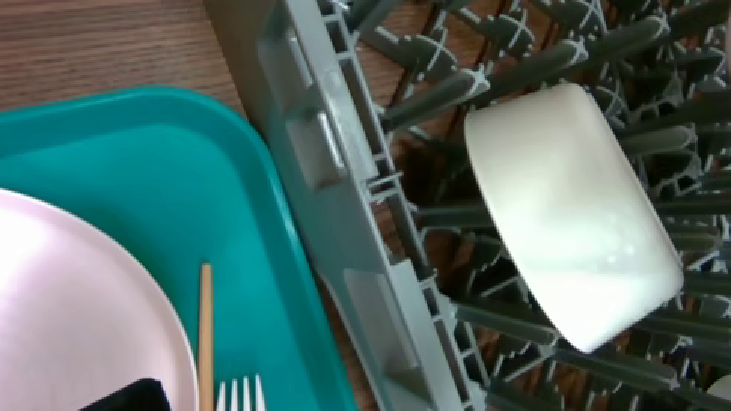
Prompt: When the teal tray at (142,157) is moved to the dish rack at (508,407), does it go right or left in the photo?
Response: right

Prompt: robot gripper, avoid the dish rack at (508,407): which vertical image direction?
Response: up

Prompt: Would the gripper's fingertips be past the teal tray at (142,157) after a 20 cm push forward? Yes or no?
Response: yes

